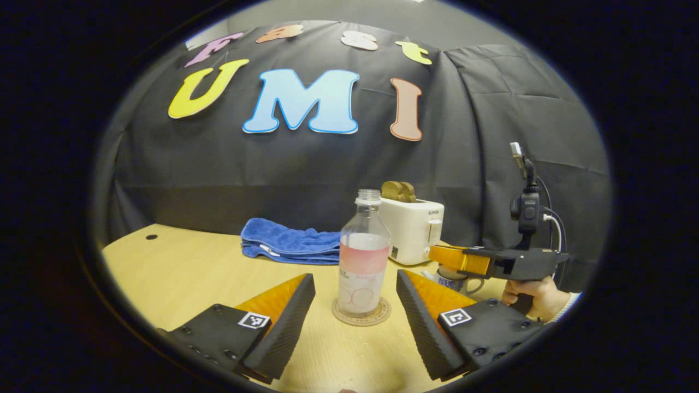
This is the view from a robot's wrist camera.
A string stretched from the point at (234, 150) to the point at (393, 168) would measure 517 mm.
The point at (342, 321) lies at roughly 198 mm from the camera.
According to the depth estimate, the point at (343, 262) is 201 mm from the camera.
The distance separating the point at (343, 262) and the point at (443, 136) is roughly 558 mm.
